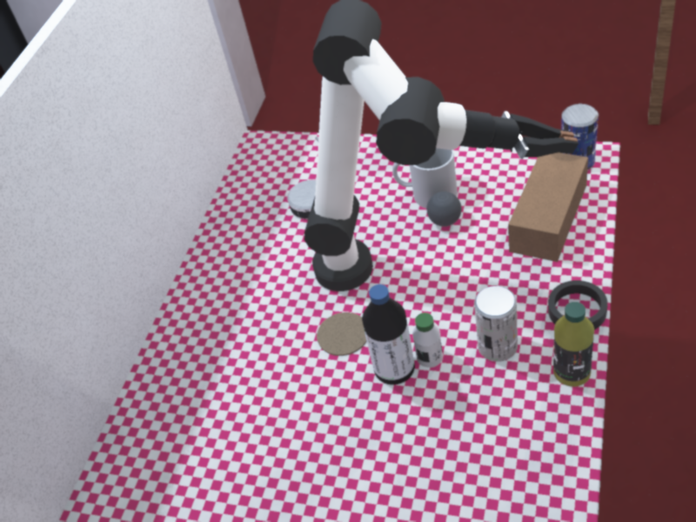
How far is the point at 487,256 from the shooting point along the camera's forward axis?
5.269 ft

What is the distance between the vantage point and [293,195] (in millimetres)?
1750

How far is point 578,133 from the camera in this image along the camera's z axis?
1.639m

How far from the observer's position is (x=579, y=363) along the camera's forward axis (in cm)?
134.5

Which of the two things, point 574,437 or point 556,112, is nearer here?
point 574,437

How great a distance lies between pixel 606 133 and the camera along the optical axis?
302.1cm

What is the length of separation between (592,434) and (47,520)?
33.27 inches

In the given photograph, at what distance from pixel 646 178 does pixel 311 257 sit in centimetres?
158.9

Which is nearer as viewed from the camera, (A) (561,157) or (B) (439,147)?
(B) (439,147)

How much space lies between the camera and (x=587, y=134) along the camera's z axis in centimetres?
164.2

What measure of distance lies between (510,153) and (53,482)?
41.63 inches

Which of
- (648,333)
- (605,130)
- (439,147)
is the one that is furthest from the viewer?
(605,130)

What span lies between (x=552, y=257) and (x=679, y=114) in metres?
1.732

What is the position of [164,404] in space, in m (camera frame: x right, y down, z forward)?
(-0.313, 0.245, 1.497)

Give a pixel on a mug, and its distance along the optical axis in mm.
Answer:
(431, 177), 1650 mm

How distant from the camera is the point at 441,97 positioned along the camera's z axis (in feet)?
4.024

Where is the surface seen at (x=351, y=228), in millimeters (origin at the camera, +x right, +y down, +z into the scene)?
(7, -57, 1516)

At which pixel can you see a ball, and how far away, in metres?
(444, 209), 1.626 metres

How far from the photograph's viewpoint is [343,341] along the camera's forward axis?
1521 mm
